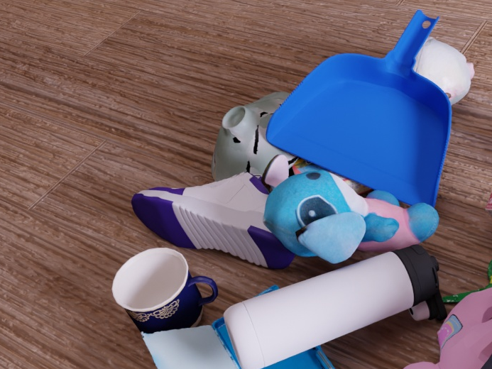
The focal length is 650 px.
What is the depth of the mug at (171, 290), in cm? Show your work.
Edges: (124, 262), (197, 323)
Real size ~ 11.0 cm
Size in the image = sqrt((197 - 124)**2 + (323 - 262)**2) = 95 px
Depth = focal length * real size / size in the image = 650 * 11.0 / 95 = 75.3 cm
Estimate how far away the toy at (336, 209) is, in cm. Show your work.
Edges: (263, 175), (434, 233)
Real size ~ 21.0 cm
Size in the image = sqrt((434 - 263)**2 + (233 - 175)**2) = 181 px
Depth = focal length * real size / size in the image = 650 * 21.0 / 181 = 75.4 cm
